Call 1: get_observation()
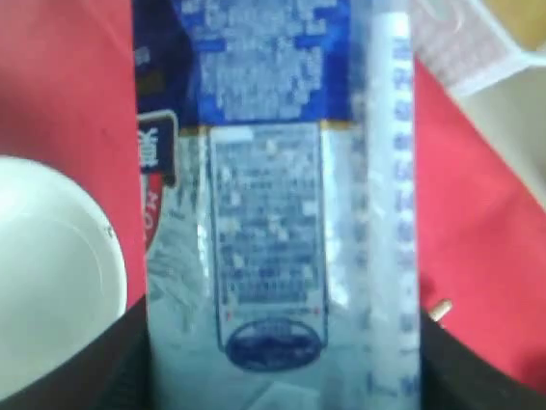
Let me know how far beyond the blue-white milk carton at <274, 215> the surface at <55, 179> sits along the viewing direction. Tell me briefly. Roughly 6.6 inches farther from the camera.
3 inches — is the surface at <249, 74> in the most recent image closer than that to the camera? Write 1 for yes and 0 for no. 1
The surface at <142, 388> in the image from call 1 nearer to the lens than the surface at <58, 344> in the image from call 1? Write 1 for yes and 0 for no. 1
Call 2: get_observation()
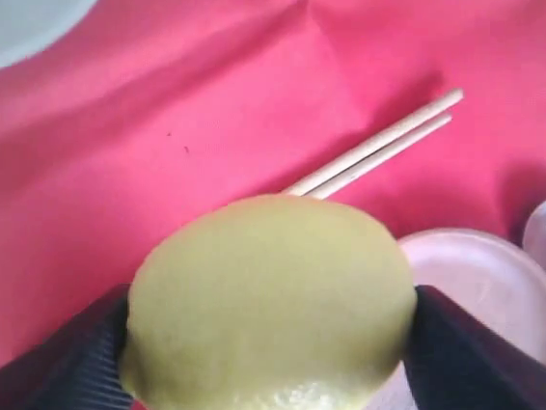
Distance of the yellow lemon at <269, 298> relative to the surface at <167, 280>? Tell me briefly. Approximately 0.9 inches.
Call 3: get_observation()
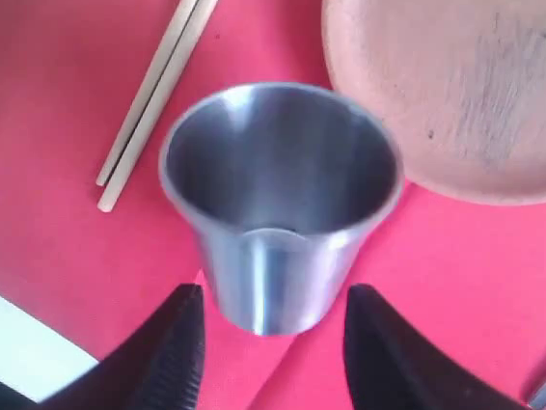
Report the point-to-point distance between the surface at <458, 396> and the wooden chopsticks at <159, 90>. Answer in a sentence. I'd say 7.2 inches.
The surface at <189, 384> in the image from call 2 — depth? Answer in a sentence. I'd say 3.5 inches.
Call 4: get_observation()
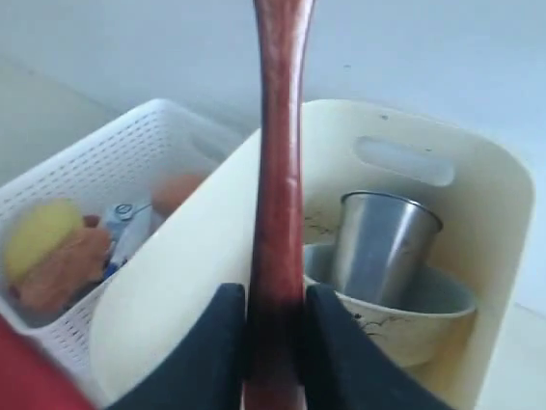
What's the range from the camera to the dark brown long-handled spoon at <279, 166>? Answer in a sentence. That's 4.0 inches.
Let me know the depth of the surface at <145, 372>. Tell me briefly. About 10.9 inches from the camera.
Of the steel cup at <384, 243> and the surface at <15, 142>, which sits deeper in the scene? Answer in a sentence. I'd go with the surface at <15, 142>.
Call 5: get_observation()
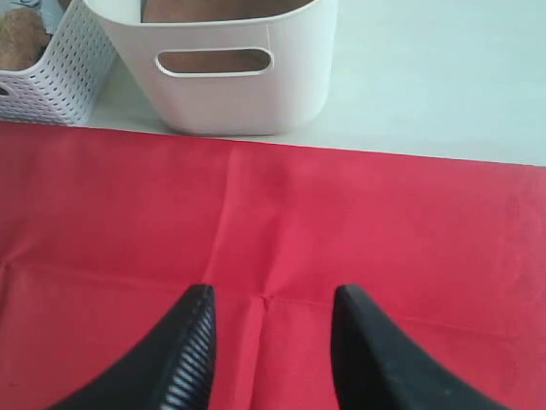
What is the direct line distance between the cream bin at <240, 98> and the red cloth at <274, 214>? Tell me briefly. About 3.7 inches.
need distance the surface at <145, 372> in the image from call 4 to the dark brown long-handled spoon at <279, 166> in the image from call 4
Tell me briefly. Around 8.6 inches, point to point.
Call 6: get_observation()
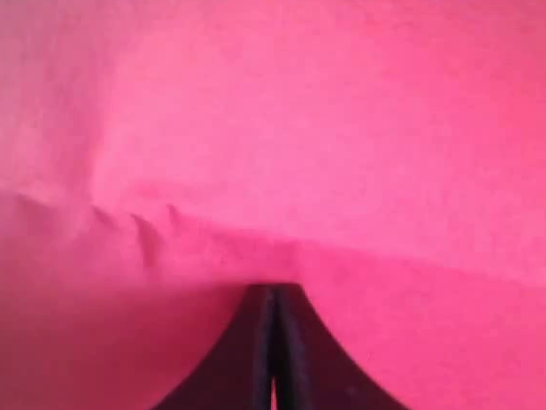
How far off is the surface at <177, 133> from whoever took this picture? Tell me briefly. Estimated at 4.2 inches.
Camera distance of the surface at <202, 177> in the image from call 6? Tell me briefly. 4.3 inches.
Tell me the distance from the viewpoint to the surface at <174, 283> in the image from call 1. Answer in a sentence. I'd say 2.8 inches.
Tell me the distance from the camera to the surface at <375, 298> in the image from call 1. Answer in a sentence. The camera is 2.6 inches from the surface at <375, 298> in the image from call 1.
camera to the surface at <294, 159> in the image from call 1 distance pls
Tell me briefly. Close to 2.5 inches.
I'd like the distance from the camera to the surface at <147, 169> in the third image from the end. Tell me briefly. Close to 19.1 inches.
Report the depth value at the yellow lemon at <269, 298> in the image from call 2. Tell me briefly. Maybe 3.6 inches.
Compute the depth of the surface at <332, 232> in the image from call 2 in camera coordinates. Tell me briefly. Somewhere near 4.1 inches.
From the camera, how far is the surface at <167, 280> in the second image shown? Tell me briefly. Approximately 3.9 inches.
